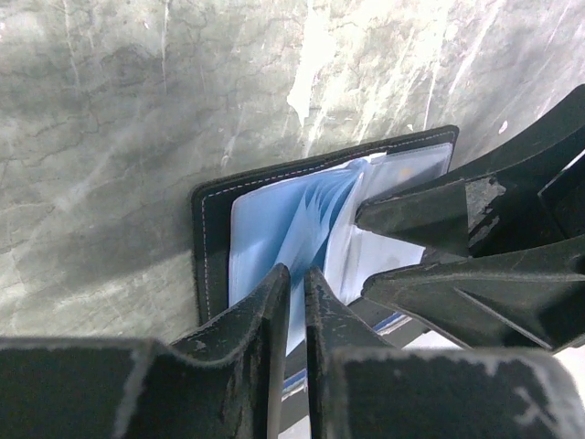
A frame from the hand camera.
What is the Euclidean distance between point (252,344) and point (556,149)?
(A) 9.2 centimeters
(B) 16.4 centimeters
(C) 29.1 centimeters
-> (B)
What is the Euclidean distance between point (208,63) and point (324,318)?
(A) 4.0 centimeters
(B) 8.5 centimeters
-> (B)
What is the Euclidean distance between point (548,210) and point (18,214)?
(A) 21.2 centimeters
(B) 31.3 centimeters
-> (A)
